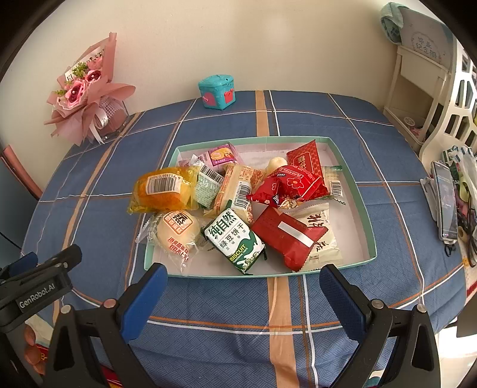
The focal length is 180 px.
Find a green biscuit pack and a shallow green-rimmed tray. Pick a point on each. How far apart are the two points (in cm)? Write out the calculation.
Green biscuit pack: pixel (234, 238), depth ≈ 19.5 cm
Shallow green-rimmed tray: pixel (366, 215), depth ≈ 20.6 cm
Gap in the image plane ≈ 17.8 cm
Depth gap = 20.6 − 19.5 = 1.1 cm
Straight-line distance = √(gap in the image plane² + depth gap²) = √(17.8² + 1.1²) = 17.8 cm
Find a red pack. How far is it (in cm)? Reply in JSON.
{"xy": [287, 237], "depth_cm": 19.1}
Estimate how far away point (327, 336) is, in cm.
15.6
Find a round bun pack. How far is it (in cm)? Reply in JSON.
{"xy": [176, 231], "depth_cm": 20.2}
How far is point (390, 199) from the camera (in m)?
0.246
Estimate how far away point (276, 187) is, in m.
0.213
